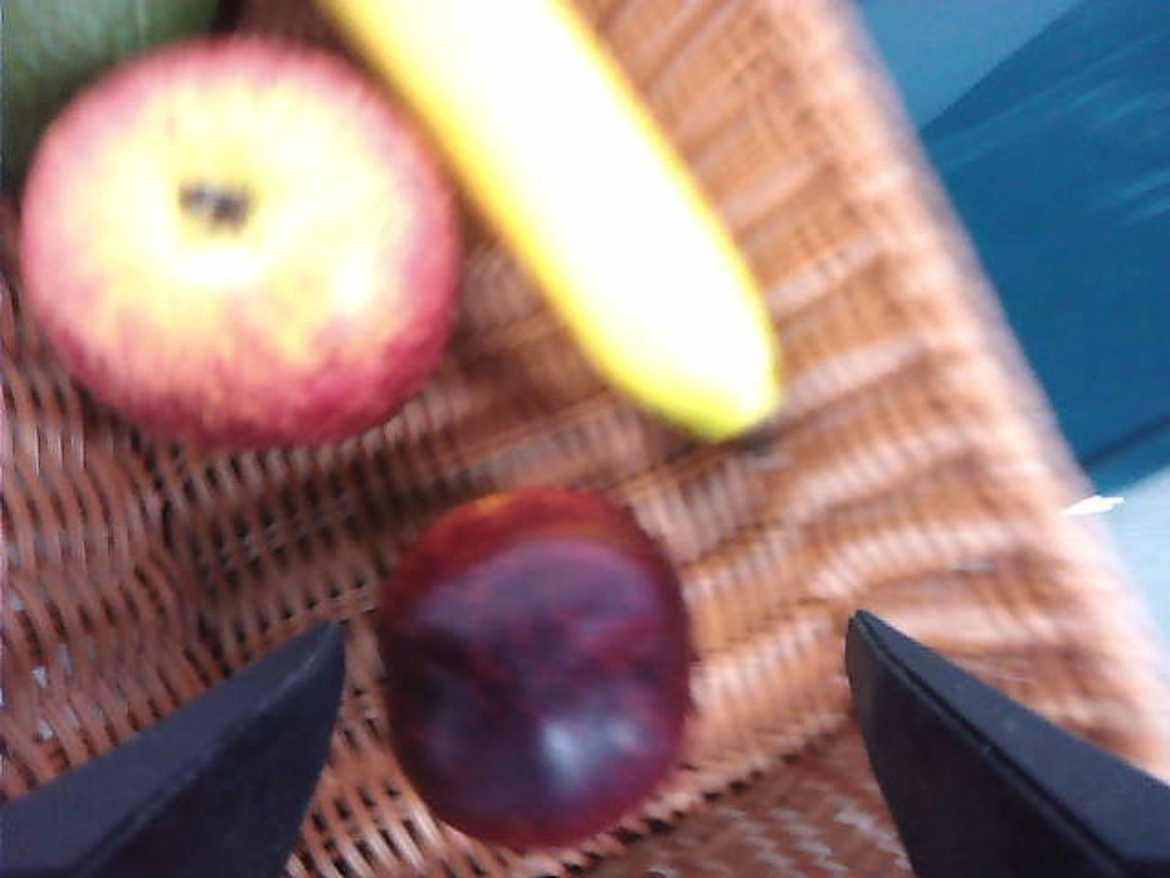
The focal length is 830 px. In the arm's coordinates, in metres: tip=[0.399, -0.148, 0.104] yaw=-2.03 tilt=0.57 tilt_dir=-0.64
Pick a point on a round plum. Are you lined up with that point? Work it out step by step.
Round plum: at (534, 663)
Going straight down, the gripper lands at: (601, 638)
Offset right in the image ≈ -0.010 m
Offset up in the image ≈ -0.004 m
Image right, in the arm's axes = (cos(yaw), sin(yaw)) = (cos(-2.03), sin(-2.03)) = (-0.443, -0.896)
Image up, in the arm's axes = (-sin(yaw), cos(yaw)) = (0.896, -0.443)
Move = offset right × image right + offset up × image up = -0.010 × (-0.443, -0.896) + (-0.004) × (0.896, -0.443) = (0.001, 0.011) m
Target = tip + move = (0.399, -0.148) + (0.001, 0.011) = (0.400, -0.137) m
Length of the move = √(0.001² + 0.011²) = 0.011 m
Lined up (within 0.02 m)? 0.011 < 0.02, so yes
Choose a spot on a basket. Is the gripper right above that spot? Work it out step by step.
Basket: at (878, 460)
Going straight down, the gripper lands at: (601, 638)
Offset right in the image ≈ 0.061 m
Offset up in the image ≈ 0.035 m
Image right, in the arm's axes = (cos(yaw), sin(yaw)) = (cos(-2.03), sin(-2.03)) = (-0.443, -0.896)
Image up, in the arm's axes = (-sin(yaw), cos(yaw)) = (0.896, -0.443)
Move = offset right × image right + offset up × image up = 0.061 × (-0.443, -0.896) + 0.035 × (0.896, -0.443) = (0.004, -0.070) m
Target = tip + move = (0.399, -0.148) + (0.004, -0.070) = (0.403, -0.218) m
Length of the move = √(0.004² + (-0.070)²) = 0.070 m
Lined up (within 0.02 m)? 0.070 ≥ 0.02, so no
